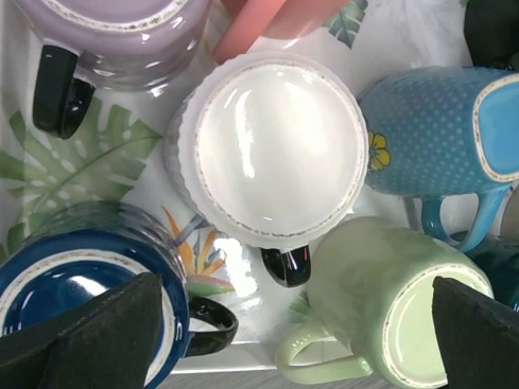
Prompt: Is the mug at (457, 120) to the gripper's left or to its right?
Response: Right.

Prompt: how far left-right is the handle at (64, 93) relative to the hand
Response: 10 cm to the left.

Prompt: Looking at the gripper, is the leaf-print tray at (392, 33) off to its left or its right?
Response: Right.

